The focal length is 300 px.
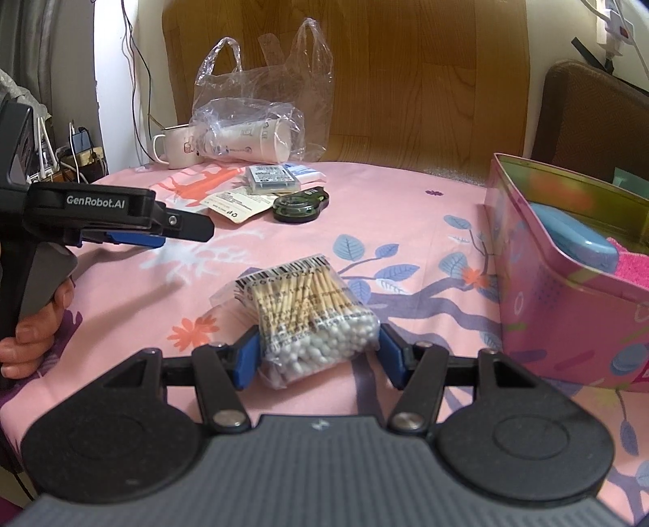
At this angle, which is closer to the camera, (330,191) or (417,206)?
(417,206)

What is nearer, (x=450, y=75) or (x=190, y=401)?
(x=190, y=401)

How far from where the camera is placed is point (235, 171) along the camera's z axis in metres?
0.46

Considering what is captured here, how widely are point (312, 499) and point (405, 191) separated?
1.249ft

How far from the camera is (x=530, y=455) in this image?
0.04m

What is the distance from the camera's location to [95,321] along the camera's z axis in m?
0.17

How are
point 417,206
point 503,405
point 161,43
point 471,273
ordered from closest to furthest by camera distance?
1. point 503,405
2. point 471,273
3. point 417,206
4. point 161,43

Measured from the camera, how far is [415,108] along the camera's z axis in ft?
1.42

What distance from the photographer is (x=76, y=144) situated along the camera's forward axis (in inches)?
21.01

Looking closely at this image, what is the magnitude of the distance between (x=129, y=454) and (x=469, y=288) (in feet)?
0.69

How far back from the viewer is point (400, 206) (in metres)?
0.33

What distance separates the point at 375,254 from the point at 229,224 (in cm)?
14.7

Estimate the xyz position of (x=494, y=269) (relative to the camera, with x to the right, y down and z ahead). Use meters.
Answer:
(0.142, 0.007, 0.216)

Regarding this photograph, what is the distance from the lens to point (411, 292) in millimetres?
193

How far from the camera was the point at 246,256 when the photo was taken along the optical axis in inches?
9.34

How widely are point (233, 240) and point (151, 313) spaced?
105mm

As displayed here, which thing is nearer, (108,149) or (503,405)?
(503,405)

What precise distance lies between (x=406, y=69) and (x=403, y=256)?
353mm

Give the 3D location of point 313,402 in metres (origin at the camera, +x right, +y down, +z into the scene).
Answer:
(-0.003, 0.063, 0.124)

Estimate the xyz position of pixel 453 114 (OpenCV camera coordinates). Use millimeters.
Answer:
(214, -235, 409)

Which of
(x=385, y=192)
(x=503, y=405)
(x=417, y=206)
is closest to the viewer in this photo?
(x=503, y=405)

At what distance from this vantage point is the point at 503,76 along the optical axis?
1.096ft

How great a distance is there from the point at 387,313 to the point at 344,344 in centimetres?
6.6
